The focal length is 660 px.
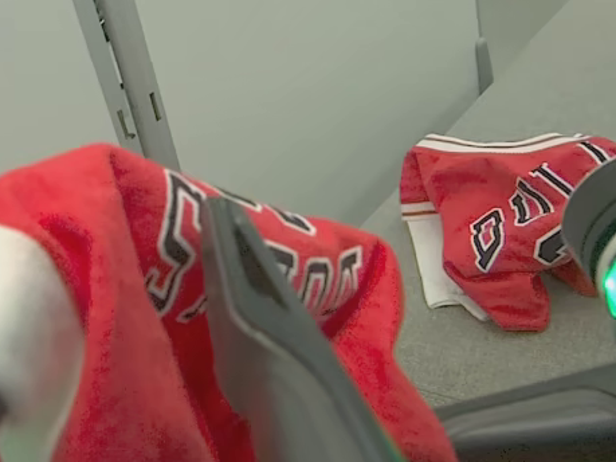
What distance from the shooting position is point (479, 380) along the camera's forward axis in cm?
51.6

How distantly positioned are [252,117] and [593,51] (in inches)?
16.94

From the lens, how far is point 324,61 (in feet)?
3.393

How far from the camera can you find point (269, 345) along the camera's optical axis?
86mm

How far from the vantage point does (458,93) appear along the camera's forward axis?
145.8 centimetres

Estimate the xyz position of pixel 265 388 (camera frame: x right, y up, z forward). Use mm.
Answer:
(-5, -19, 82)

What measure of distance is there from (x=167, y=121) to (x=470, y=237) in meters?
0.383

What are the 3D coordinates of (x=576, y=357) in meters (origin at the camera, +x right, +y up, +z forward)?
(0.171, -0.082, 0.509)

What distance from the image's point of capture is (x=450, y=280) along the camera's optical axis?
582 millimetres

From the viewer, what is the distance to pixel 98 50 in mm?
673

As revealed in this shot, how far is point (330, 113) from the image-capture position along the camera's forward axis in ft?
3.502

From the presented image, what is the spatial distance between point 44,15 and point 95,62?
81 mm

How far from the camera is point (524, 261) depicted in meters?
0.513

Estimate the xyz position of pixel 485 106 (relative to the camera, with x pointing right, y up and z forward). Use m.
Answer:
(0.211, 0.156, 0.897)

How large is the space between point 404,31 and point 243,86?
0.456 metres

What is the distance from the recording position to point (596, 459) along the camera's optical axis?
0.136 m
